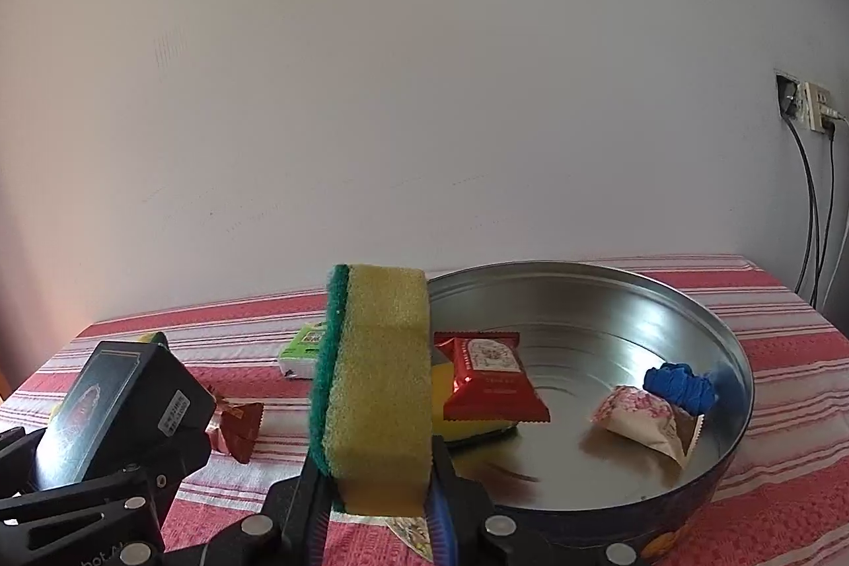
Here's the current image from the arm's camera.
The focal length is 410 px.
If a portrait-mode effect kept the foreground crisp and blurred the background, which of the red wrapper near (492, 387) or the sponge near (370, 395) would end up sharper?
the sponge
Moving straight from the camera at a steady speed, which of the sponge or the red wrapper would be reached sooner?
the sponge
